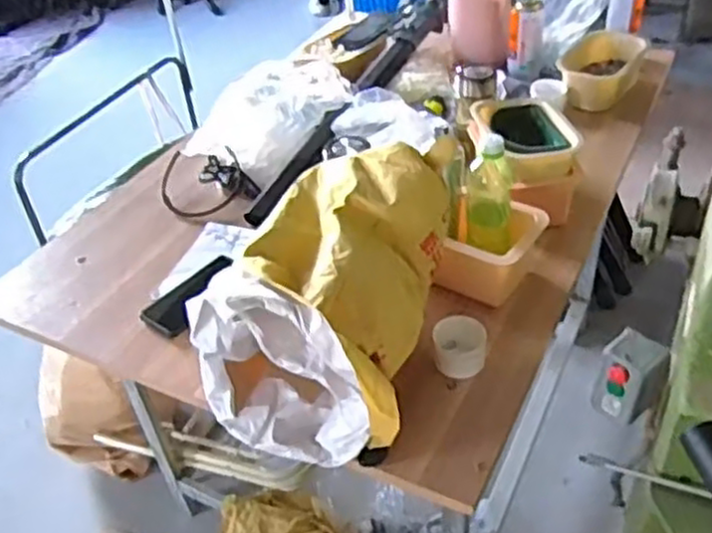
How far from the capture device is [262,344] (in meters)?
0.755

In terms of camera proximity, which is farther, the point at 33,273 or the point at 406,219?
the point at 33,273

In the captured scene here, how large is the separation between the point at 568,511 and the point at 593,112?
863mm

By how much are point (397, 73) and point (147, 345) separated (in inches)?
29.49

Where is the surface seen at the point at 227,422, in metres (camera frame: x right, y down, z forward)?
(-0.145, 0.176, 0.833)

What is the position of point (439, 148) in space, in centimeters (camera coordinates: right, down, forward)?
(10.4, -14.6, 91.1)

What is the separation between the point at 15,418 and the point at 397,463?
1.645 meters

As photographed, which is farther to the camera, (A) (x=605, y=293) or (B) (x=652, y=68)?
(A) (x=605, y=293)

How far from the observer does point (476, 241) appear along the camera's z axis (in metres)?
1.008

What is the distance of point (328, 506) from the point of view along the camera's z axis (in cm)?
149.4

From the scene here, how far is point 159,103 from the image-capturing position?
2358 mm

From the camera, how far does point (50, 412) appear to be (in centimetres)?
163.4

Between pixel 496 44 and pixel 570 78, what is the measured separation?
0.637 ft

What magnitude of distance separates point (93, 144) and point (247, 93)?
39.73 inches

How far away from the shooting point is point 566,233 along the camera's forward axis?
1125 millimetres

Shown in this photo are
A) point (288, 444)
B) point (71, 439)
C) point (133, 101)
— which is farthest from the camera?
point (133, 101)

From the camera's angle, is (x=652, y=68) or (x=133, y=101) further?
(x=133, y=101)

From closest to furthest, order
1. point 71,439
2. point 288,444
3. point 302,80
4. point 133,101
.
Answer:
point 288,444
point 302,80
point 71,439
point 133,101

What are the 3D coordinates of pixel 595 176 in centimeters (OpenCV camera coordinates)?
(41.0, -15.4, 125.9)

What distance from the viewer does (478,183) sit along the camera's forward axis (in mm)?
984

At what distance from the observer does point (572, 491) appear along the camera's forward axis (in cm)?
163.6

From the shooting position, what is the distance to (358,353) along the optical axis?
0.751 meters

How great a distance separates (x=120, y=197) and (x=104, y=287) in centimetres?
24.0
